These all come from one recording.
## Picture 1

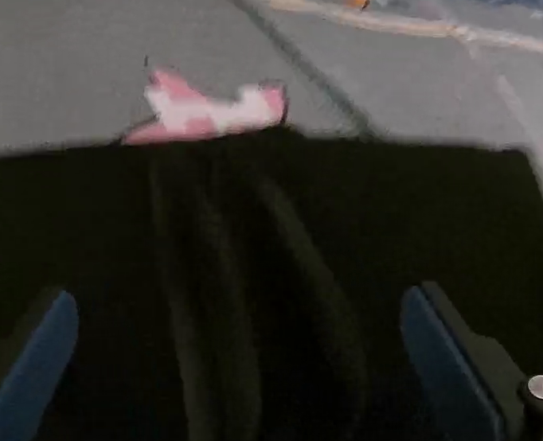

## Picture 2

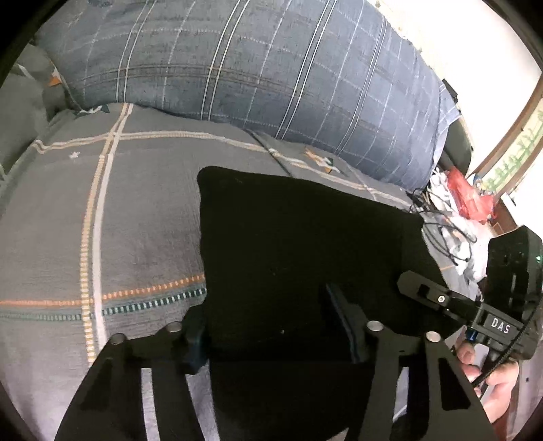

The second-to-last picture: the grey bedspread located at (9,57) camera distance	17.9 cm
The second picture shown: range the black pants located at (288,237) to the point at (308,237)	1.4 cm
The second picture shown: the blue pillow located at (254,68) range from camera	27.4 cm
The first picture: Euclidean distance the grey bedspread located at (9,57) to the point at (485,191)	21.8 cm
